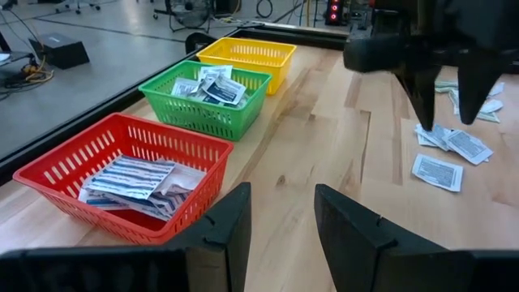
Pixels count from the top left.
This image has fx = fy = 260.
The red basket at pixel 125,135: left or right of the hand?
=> Left.
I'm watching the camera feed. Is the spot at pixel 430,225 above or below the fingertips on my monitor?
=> Below.
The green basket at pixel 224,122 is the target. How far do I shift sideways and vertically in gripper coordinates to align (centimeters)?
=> 5.8 cm to the left; 2.5 cm down.
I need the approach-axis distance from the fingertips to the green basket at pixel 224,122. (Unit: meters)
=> Approximately 0.222 m.
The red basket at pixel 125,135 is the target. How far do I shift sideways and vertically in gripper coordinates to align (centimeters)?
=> 16.7 cm to the left; 3.2 cm down.
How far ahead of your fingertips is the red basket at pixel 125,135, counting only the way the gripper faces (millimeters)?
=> Approximately 189 mm.
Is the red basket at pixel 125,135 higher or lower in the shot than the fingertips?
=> Higher.
